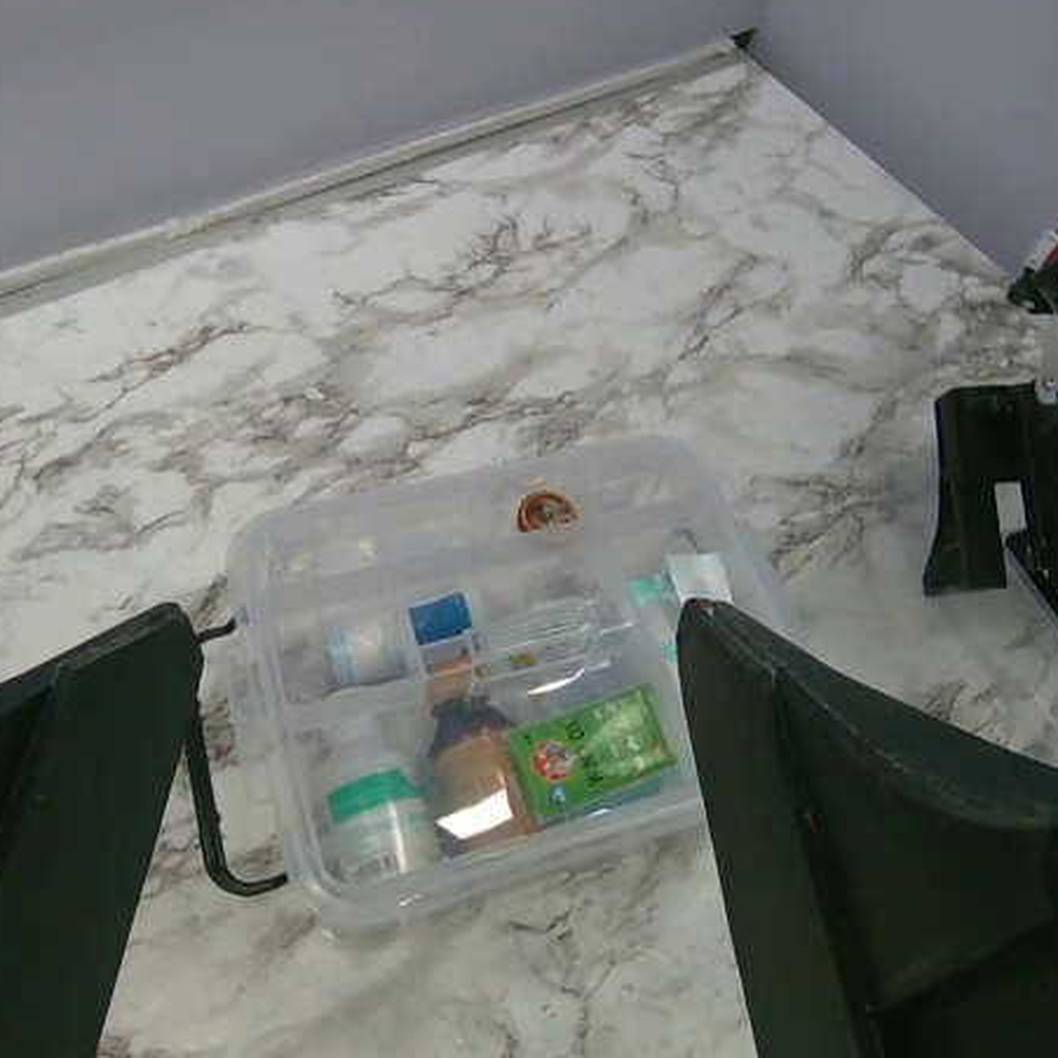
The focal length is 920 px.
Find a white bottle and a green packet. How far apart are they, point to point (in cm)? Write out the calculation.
White bottle: pixel (374, 801), depth ≈ 39.4 cm
Green packet: pixel (582, 754), depth ≈ 33.5 cm
Difference across the image ≈ 9.0 cm
Depth difference = 39.4 - 33.5 = 5.9 cm
Total distance = sqrt(difference across the image^2 + depth difference^2) = sqrt(9.0^2 + 5.9^2) = 10.8 cm
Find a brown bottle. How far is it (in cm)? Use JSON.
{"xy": [479, 801], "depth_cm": 35.0}
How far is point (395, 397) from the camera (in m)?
0.568
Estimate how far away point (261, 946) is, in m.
0.403
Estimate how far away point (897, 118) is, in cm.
76.7
